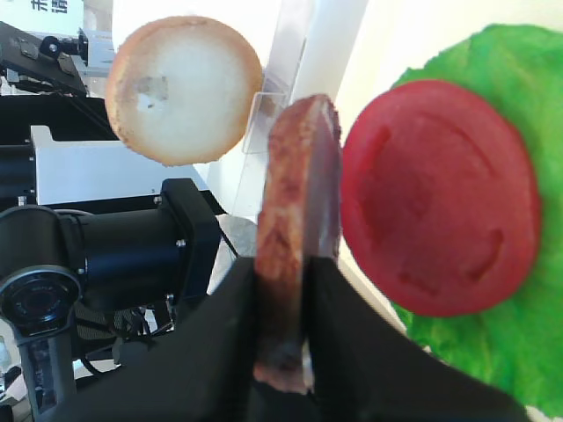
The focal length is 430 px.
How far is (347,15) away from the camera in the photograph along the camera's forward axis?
0.21 m

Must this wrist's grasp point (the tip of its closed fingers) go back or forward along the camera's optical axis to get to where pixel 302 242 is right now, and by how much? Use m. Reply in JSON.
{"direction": "back", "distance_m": 0.020}

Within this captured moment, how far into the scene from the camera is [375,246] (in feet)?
0.57

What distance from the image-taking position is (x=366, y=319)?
3.32 inches

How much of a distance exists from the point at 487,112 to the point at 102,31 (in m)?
1.18

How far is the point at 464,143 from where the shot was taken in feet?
0.45

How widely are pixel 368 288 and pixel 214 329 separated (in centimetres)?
15.7

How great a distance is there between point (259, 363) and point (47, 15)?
10.249ft

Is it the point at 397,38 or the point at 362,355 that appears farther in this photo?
the point at 397,38

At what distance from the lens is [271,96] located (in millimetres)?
268

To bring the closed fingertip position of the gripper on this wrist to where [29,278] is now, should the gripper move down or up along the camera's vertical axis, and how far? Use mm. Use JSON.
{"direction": "down", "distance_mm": 38}

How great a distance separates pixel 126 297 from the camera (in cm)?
41.4

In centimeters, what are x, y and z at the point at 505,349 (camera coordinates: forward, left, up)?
(14.1, -7.2, -5.0)

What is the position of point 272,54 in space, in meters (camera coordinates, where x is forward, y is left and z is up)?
(0.281, 0.008, 0.093)

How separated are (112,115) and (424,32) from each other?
17.0cm

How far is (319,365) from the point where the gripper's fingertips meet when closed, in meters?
0.03

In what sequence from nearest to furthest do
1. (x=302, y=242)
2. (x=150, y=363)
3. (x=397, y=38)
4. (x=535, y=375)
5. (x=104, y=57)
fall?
(x=150, y=363) → (x=302, y=242) → (x=535, y=375) → (x=397, y=38) → (x=104, y=57)

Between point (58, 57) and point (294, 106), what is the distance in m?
1.18

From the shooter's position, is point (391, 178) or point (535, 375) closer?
point (535, 375)

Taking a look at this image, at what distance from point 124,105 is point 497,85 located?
0.19 meters

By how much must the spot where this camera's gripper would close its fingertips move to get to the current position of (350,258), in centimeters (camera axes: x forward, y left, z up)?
(11.2, -3.7, -0.8)

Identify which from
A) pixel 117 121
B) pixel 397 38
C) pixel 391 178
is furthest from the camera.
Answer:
pixel 117 121

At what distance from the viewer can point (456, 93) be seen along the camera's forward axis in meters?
0.14

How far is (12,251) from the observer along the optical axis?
35.7 cm

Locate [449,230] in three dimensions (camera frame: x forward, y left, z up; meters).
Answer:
(0.144, -0.055, -0.011)

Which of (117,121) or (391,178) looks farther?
(117,121)

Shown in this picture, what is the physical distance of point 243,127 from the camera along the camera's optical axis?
291mm
